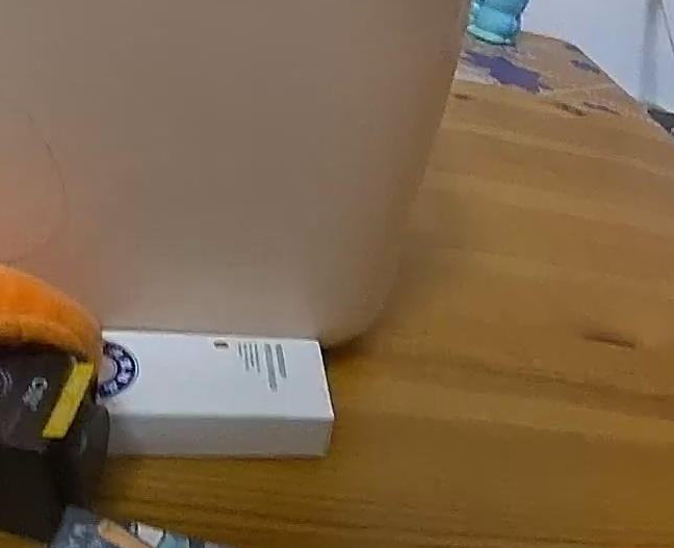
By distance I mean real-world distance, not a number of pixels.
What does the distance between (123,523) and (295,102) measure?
0.304ft

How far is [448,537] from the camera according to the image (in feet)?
0.577

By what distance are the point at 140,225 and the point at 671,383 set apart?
0.183 metres

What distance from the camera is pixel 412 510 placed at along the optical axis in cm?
18.1

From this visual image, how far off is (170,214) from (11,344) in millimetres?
47

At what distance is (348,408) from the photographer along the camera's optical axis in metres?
0.207

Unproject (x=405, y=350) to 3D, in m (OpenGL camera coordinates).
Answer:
(0.021, -0.022, -0.232)

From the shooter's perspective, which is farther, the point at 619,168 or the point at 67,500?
the point at 619,168

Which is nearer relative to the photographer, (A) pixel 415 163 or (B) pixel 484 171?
(A) pixel 415 163

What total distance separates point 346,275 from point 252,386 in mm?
37

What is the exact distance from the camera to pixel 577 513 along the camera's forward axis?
0.191 m

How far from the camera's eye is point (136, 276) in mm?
184

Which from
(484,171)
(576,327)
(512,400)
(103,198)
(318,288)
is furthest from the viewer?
(484,171)

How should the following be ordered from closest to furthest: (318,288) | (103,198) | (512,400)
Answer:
1. (103,198)
2. (318,288)
3. (512,400)

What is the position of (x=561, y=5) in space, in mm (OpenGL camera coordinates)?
(207, 240, -646)

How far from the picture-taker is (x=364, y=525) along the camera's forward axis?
174 millimetres

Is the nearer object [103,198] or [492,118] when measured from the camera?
[103,198]

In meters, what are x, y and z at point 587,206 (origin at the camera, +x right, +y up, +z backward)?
(0.118, 0.034, -0.352)

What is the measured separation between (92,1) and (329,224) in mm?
75

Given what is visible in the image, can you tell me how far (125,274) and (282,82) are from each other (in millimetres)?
62

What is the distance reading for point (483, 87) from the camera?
471 mm

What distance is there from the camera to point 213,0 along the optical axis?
145 mm

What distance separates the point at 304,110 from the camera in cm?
16.4
